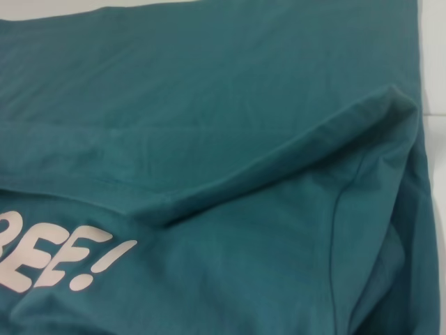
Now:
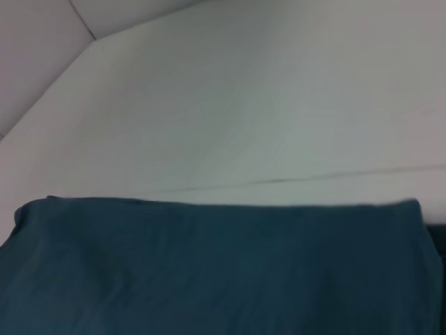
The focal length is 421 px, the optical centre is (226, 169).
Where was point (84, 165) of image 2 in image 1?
out of view
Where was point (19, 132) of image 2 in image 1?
out of view
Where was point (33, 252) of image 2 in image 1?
out of view
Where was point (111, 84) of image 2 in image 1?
out of view
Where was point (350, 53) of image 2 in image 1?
out of view
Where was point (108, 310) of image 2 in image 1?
out of view
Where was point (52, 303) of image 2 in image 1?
out of view
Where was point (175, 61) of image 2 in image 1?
out of view
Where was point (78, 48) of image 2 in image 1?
out of view
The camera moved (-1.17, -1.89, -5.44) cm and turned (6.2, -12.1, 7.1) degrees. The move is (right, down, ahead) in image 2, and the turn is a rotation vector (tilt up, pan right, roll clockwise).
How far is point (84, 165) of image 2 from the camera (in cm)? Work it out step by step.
Same point in image 1: out of view, so can't triangulate
Estimated depth ≈ 65.2 cm
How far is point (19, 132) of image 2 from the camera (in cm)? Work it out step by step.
Same point in image 1: out of view, so can't triangulate
Estimated depth ≈ 91.1 cm
